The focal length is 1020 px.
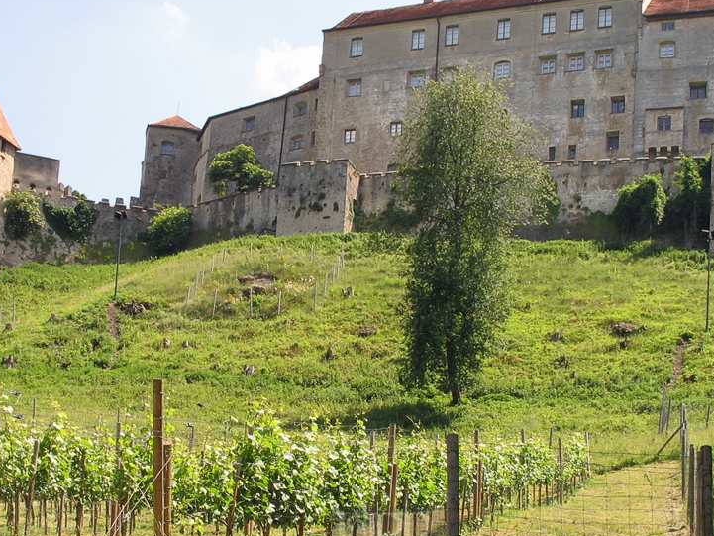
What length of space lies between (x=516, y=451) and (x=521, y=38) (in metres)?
47.6

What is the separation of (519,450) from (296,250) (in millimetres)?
31642

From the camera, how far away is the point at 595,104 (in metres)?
58.0

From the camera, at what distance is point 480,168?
3179cm

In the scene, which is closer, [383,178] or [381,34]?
[383,178]

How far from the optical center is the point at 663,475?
17.7 metres

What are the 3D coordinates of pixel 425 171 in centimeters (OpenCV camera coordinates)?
(215, -302, 3192)

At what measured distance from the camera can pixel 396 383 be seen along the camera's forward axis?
31679 mm

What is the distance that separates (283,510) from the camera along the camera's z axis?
1136 centimetres

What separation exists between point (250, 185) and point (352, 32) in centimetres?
1251

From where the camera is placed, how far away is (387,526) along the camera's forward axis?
13042 millimetres

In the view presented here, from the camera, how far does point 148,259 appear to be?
55.3 metres

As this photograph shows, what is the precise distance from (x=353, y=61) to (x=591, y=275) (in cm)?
2819

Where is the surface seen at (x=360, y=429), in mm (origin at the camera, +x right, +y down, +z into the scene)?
(54, 2189, 13739)

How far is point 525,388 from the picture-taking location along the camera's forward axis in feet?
100

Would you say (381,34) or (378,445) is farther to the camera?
(381,34)

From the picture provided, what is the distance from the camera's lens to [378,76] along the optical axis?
6297 centimetres

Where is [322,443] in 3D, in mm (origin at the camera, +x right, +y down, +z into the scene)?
(-440, 2227, 12886)

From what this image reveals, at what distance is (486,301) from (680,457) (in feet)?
35.8

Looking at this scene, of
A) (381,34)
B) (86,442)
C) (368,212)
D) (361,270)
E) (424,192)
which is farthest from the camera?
(381,34)

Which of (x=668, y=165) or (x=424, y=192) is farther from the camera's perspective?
(x=668, y=165)

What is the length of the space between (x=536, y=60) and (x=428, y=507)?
49167mm

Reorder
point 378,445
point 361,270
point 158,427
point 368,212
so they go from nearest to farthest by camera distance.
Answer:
point 158,427, point 378,445, point 361,270, point 368,212
